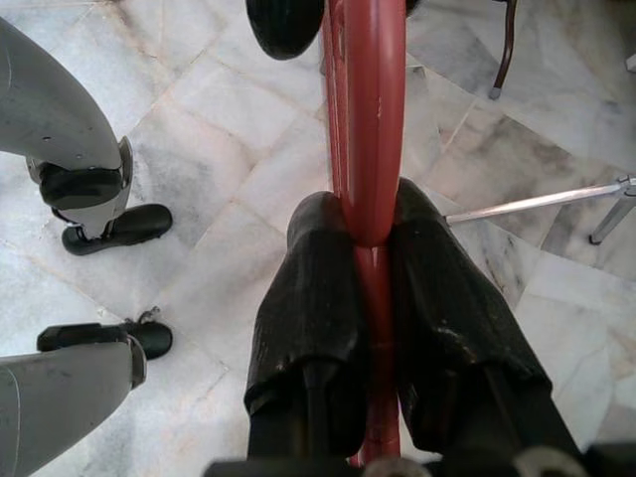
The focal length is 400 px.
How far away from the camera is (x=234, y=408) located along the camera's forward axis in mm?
731

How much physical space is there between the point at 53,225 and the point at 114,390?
0.52 metres

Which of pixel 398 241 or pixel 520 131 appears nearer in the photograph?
pixel 398 241

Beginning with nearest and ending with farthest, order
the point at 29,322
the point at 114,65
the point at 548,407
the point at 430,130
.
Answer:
the point at 548,407 → the point at 29,322 → the point at 114,65 → the point at 430,130

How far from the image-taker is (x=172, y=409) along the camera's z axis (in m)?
0.71

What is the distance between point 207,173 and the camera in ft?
2.72

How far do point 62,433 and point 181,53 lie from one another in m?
0.82

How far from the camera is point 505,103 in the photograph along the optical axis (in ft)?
3.47

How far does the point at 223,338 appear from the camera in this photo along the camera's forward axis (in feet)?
2.48

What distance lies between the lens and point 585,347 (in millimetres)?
947

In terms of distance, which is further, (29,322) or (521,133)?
(521,133)

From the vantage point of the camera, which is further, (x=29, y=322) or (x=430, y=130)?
(x=430, y=130)

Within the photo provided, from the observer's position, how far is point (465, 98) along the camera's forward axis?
1033 millimetres

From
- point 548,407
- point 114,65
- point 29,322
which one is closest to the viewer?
point 548,407

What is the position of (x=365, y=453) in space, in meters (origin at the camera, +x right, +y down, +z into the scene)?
(0.009, 0.042, 0.075)

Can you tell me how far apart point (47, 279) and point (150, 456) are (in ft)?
1.20

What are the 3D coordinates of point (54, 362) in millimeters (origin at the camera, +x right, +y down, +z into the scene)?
(-199, 100, 299)

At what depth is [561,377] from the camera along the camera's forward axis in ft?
3.00

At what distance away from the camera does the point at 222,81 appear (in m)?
0.89

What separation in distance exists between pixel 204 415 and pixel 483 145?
889mm

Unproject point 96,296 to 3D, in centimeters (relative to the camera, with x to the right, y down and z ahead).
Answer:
(-40.4, 12.1, 72.7)

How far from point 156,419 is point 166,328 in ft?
0.52

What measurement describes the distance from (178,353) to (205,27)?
0.72 m
